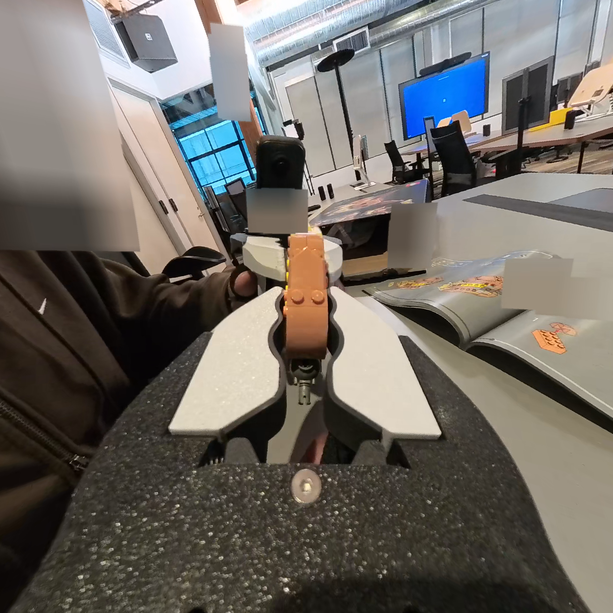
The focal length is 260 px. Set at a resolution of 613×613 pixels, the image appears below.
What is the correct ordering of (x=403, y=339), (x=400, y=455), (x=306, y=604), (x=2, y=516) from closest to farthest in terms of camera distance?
(x=306, y=604) → (x=400, y=455) → (x=403, y=339) → (x=2, y=516)

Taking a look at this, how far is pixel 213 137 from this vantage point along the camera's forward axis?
189.90 inches

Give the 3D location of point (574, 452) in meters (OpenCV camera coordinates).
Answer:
(0.148, 0.081, 0.142)

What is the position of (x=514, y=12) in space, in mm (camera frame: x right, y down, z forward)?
(3675, -5185, 4537)

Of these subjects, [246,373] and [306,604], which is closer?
[306,604]

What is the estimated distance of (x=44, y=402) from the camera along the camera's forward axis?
213 millimetres

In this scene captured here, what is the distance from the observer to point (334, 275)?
0.500 feet

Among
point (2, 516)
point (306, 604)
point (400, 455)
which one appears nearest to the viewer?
point (306, 604)

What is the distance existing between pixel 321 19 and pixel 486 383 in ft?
18.486

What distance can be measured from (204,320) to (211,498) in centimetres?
30.2

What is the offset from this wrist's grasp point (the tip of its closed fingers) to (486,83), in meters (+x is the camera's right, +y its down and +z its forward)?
(3.345, -4.136, 4.628)

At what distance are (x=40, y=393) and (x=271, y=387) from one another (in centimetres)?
25.5

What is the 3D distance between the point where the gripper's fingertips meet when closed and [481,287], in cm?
19.0

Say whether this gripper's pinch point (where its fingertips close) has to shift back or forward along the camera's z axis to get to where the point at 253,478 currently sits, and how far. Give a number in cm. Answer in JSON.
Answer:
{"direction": "back", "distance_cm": 9.4}

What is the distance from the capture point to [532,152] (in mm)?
3811

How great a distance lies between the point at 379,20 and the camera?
4190 millimetres

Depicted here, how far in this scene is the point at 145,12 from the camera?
10.087 feet

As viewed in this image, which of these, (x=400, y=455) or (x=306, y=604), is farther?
(x=400, y=455)

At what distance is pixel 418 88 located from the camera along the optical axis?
4.834m

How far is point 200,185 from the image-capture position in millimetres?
4806

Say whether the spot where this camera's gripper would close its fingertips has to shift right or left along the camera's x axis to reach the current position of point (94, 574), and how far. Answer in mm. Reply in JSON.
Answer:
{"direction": "left", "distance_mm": 32}

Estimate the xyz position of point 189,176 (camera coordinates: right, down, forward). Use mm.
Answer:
(-1730, -1923, 3791)

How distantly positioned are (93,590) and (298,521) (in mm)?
31

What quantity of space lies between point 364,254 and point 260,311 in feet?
1.397

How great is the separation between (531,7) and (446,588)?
7.917 meters

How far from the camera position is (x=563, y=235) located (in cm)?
34.3
